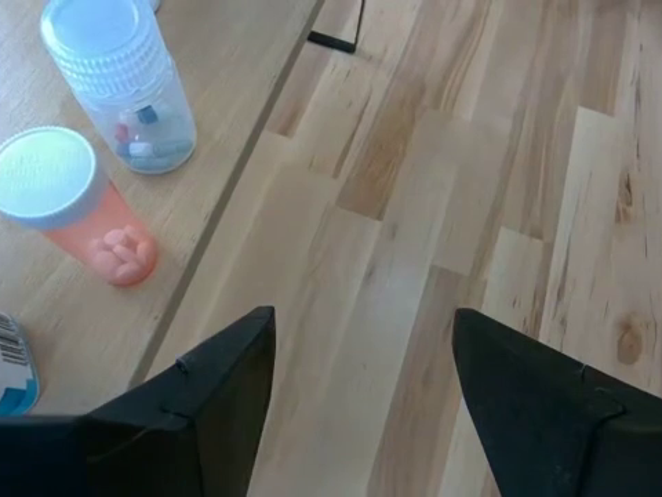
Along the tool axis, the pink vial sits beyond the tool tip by 0.013 m.
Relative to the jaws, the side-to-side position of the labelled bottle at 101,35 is 0.079 m to the left.
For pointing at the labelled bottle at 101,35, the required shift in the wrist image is up.
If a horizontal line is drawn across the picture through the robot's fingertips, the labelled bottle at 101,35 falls above it.
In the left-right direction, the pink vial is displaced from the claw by 0.081 m to the left.
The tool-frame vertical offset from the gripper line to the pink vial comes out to 0.033 m up.
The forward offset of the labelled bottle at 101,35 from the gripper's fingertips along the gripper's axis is 0.048 m.
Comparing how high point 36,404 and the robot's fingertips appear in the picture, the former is lower.
